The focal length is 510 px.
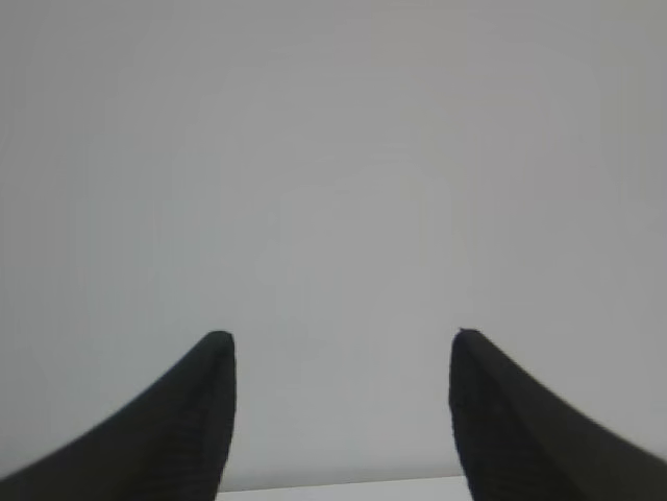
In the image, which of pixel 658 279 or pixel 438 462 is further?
pixel 438 462

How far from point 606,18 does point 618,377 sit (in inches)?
14.94

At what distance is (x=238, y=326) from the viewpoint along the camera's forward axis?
21.10 inches

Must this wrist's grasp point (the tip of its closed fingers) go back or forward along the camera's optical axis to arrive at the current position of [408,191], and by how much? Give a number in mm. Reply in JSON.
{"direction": "forward", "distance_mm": 384}

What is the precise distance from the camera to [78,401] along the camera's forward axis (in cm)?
55.4

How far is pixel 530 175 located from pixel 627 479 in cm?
47.6

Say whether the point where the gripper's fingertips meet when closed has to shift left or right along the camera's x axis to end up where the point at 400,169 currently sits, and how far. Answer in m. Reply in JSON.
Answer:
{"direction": "right", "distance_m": 0.063}

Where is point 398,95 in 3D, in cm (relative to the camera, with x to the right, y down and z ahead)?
(6.1, -13.0, 48.3)

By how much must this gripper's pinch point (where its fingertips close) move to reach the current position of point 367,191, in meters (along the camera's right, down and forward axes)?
(0.031, -0.073, 0.382)

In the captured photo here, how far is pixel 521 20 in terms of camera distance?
1.544ft

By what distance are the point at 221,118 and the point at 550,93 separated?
310mm

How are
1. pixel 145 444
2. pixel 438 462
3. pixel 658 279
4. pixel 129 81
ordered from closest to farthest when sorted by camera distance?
pixel 145 444 → pixel 129 81 → pixel 658 279 → pixel 438 462

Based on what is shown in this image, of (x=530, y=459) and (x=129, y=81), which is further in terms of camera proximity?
(x=129, y=81)

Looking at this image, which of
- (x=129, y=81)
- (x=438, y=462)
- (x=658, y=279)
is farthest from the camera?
(x=438, y=462)

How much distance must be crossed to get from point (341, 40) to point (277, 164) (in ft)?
0.418

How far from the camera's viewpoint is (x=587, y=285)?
0.537 m

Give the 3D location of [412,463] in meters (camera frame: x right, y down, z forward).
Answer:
(0.094, 0.274, 0.615)

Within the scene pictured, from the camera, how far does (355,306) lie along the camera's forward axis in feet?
1.755

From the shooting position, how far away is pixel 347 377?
56.2 cm

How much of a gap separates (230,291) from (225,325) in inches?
1.50

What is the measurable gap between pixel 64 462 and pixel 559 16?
1.707ft

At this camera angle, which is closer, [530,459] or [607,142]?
[530,459]

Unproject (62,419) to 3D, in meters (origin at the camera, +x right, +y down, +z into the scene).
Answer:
(-0.294, 0.201, 0.560)

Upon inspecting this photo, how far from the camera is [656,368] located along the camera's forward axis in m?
0.579

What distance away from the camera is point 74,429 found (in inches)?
22.18

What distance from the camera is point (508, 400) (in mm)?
86

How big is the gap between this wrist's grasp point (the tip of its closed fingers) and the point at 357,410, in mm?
489
